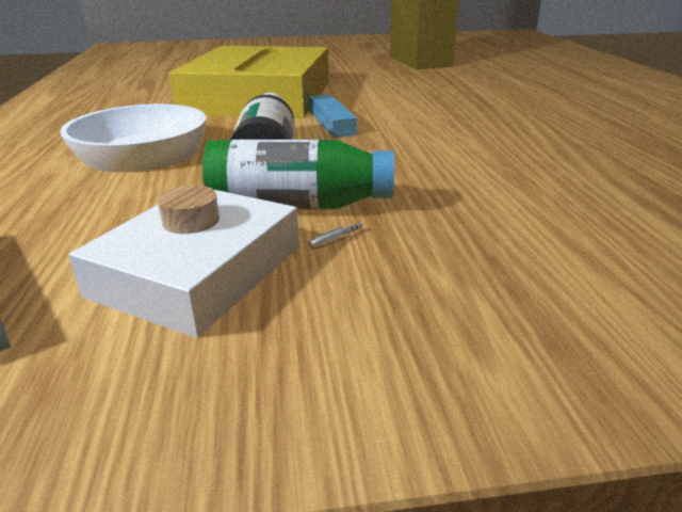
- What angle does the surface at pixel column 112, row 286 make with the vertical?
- around 0°
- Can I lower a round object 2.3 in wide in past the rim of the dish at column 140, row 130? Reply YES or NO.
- YES
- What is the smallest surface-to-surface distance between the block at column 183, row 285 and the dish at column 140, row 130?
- around 3.8 in
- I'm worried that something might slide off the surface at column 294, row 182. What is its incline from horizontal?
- around 81°
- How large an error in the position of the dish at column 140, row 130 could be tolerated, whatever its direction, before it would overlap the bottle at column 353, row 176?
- around 2.6 in
